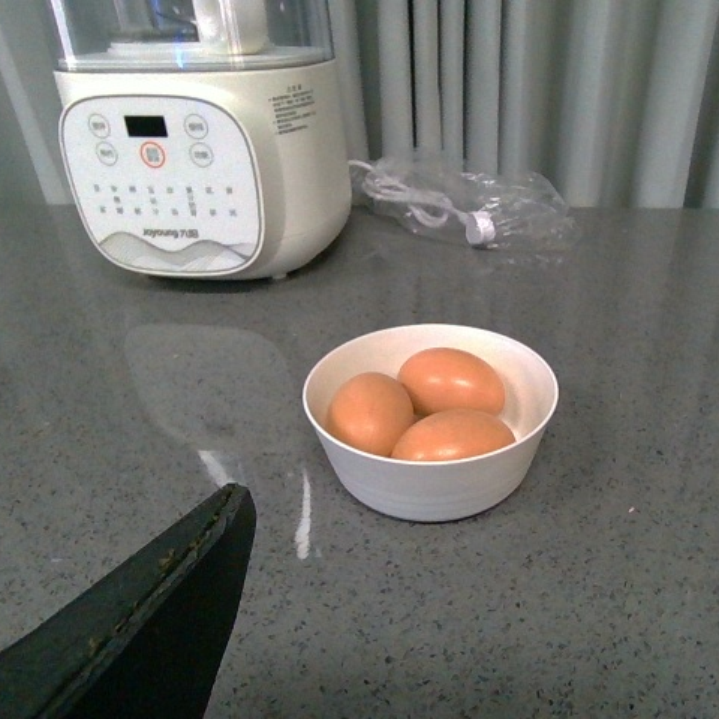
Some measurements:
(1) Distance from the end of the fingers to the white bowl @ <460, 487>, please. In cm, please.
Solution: About 14.4 cm
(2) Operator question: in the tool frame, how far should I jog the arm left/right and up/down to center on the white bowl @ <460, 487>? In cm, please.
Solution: Right: 0.1 cm, down: 9.3 cm
